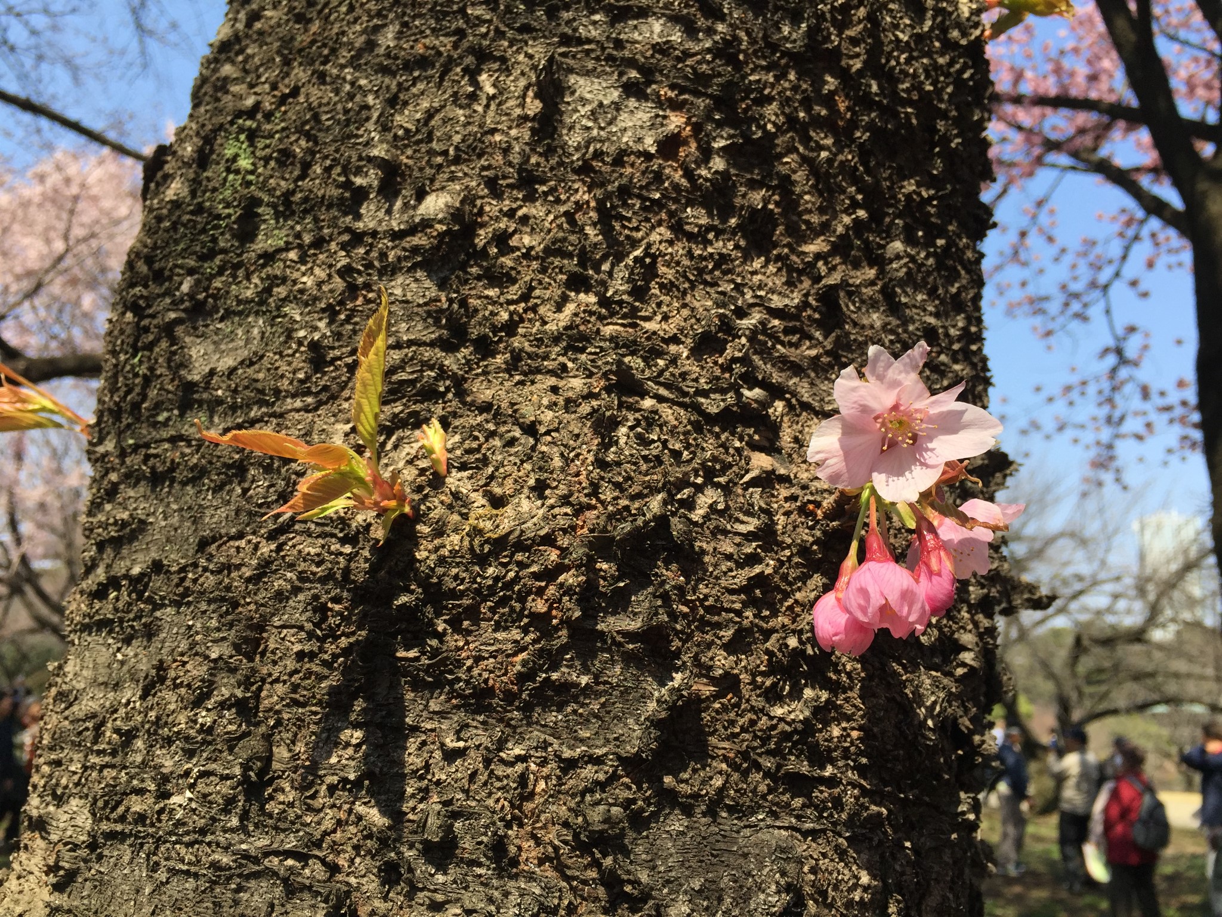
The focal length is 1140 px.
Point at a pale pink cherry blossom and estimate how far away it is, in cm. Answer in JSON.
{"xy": [897, 429], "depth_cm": 21.8}
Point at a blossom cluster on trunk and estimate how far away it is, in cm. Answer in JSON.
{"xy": [907, 488], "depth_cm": 21.5}
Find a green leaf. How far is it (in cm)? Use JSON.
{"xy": [370, 379], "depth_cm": 21.2}
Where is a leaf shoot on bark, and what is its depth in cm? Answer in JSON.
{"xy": [340, 459], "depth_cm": 20.9}
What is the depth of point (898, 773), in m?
0.233
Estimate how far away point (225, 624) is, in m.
0.232
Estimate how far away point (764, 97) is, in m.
0.252
